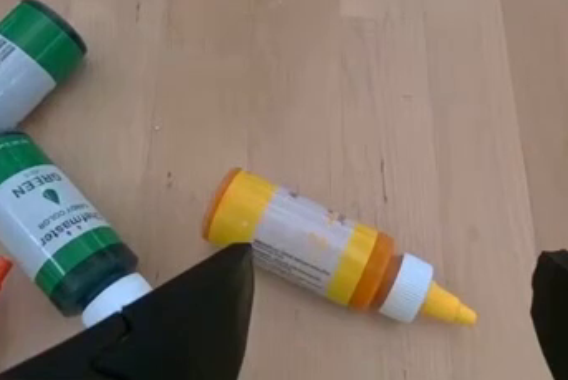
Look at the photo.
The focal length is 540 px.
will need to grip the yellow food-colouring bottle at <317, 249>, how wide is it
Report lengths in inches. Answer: 1.3 inches.
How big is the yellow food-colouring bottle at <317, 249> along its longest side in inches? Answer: 4.7 inches.
